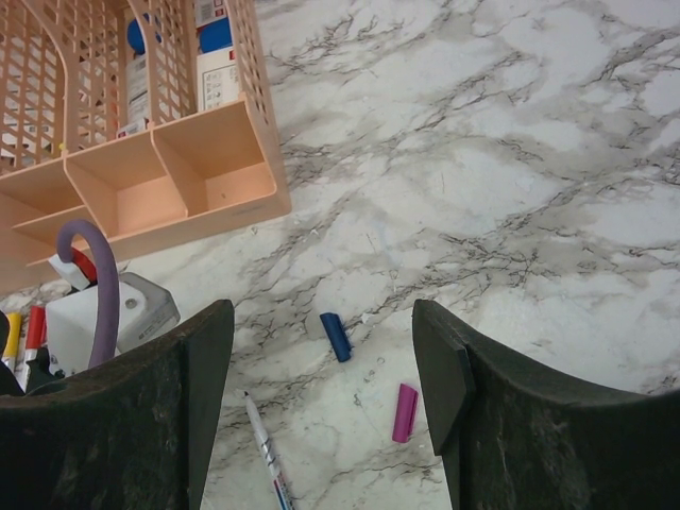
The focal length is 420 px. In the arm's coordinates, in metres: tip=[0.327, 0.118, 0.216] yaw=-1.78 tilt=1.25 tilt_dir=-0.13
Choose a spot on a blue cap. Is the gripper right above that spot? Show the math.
Blue cap: at (332, 321)
Where the gripper would land: (387, 365)
Gap right in the image ≈ -0.042 m
Gap up in the image ≈ 0.035 m
Image right, in the arm's axes = (cos(yaw), sin(yaw)) = (cos(-1.78), sin(-1.78)) = (-0.208, -0.978)
Image up, in the arm's axes = (-sin(yaw), cos(yaw)) = (0.978, -0.208)
Move = gap right × image right + gap up × image up = -0.042 × (-0.208, -0.978) + 0.035 × (0.978, -0.208) = (0.043, 0.034) m
Target = tip + move = (0.327, 0.118) + (0.043, 0.034) = (0.370, 0.152) m
Distance to move = √(0.043² + 0.034²) = 0.055 m
Lined up (within 0.02 m)? 0.055 ≥ 0.02, so no
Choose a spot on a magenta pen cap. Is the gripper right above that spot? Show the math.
Magenta pen cap: at (407, 403)
Where the gripper would land: (387, 365)
Gap right in the image ≈ 0.014 m
Gap up in the image ≈ -0.029 m
Image right, in the arm's axes = (cos(yaw), sin(yaw)) = (cos(-1.78), sin(-1.78)) = (-0.208, -0.978)
Image up, in the arm's axes = (-sin(yaw), cos(yaw)) = (0.978, -0.208)
Move = gap right × image right + gap up × image up = 0.014 × (-0.208, -0.978) + (-0.029) × (0.978, -0.208) = (-0.031, -0.008) m
Target = tip + move = (0.327, 0.118) + (-0.031, -0.008) = (0.296, 0.110) m
Distance to move = √((-0.031)² + (-0.008)²) = 0.032 m
Lined up (within 0.02 m)? 0.032 ≥ 0.02, so no
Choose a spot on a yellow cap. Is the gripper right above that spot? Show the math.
Yellow cap: at (17, 334)
Where the gripper would land: (387, 365)
Gap right in the image ≈ -0.356 m
Gap up in the image ≈ 0.038 m
Image right, in the arm's axes = (cos(yaw), sin(yaw)) = (cos(-1.78), sin(-1.78)) = (-0.208, -0.978)
Image up, in the arm's axes = (-sin(yaw), cos(yaw)) = (0.978, -0.208)
Move = gap right × image right + gap up × image up = -0.356 × (-0.208, -0.978) + 0.038 × (0.978, -0.208) = (0.111, 0.340) m
Target = tip + move = (0.327, 0.118) + (0.111, 0.340) = (0.438, 0.458) m
Distance to move = √(0.111² + 0.340²) = 0.358 m
Lined up (within 0.02 m)? 0.358 ≥ 0.02, so no
